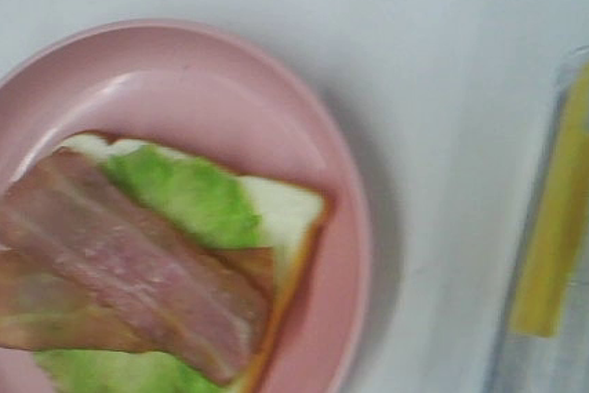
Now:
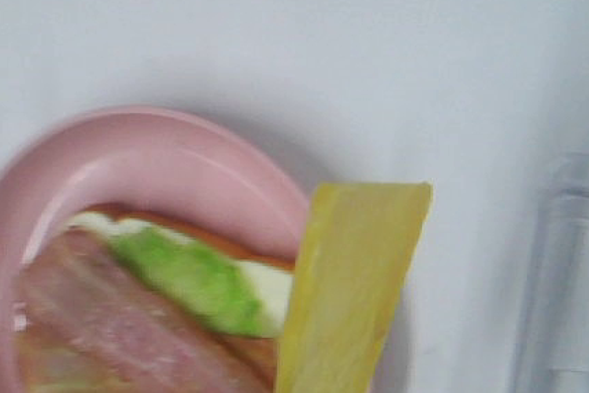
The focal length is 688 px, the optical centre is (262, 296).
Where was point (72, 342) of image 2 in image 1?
[51, 266]
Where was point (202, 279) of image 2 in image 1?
[194, 195]
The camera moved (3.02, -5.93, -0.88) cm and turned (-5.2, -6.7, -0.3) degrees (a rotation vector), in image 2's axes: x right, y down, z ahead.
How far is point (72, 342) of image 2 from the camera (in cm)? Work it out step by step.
Match in image 1: (51, 266)
Lens distortion: small
Corrected for the turn = (51, 266) rotated by (5.2, 6.7, 0.3) degrees = (135, 204)
Disparity in y = 204 - 342 = -138 px
Pixels from centre = 204 - 296 = -92 px
Depth = (focal length * move down - pixels from centre * move ahead) / disparity = (688 * (-5.93) - (-92) * (-0.88)) / (-138) = (-4079.84 - 80.96) / (-138) = -4160.8 / (-138) = 30.2 cm
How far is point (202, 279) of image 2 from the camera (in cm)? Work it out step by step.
Match in image 1: (194, 195)
Lens distortion: small
Corrected for the turn = (194, 195) rotated by (5.2, 6.7, 0.3) degrees = (275, 131)
Disparity in y = 131 - 279 = -148 px
Pixels from centre = 131 - 296 = -165 px
Depth = (focal length * move down - pixels from centre * move ahead) / disparity = (688 * (-5.93) - (-165) * (-0.88)) / (-148) = (-4079.84 - 145.2) / (-148) = -4225.04 / (-148) = 28.5 cm
